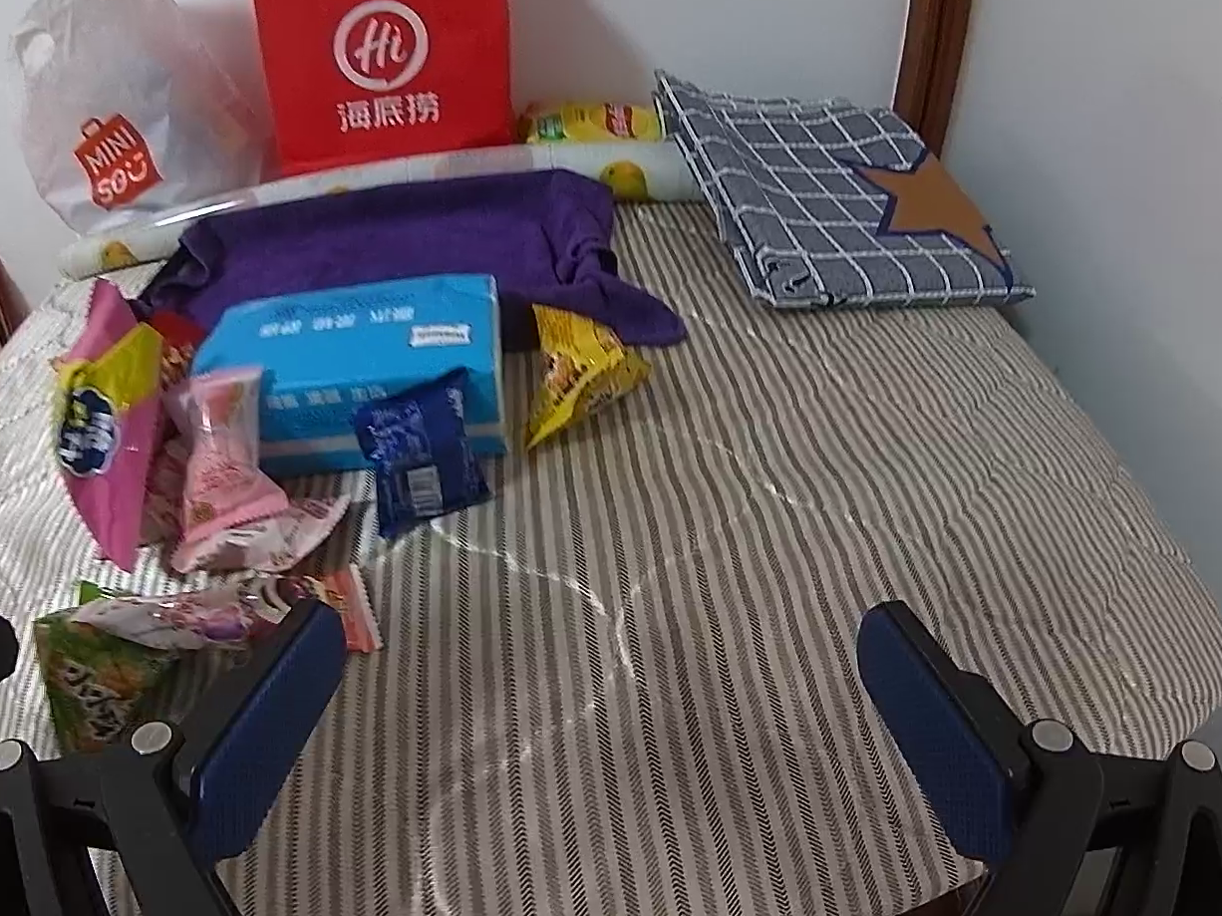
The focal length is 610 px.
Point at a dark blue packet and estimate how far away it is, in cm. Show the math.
Pixel: (420, 457)
Edge pixels: (370, 466), (469, 442)
Size in pixels = √((469 − 370)² + (466 − 442)²) = 102 px
Real size ≈ 4.2 cm
Distance = focal length × real size / size in pixels = 610 × 4.2 / 102 = 25.1 cm
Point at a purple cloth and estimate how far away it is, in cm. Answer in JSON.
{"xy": [415, 237], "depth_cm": 45.8}
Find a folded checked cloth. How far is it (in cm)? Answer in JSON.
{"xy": [823, 207], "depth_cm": 45.0}
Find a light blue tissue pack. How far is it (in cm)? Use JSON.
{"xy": [375, 357], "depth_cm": 25.2}
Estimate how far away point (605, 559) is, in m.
0.249
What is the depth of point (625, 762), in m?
0.188
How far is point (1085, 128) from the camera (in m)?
0.371
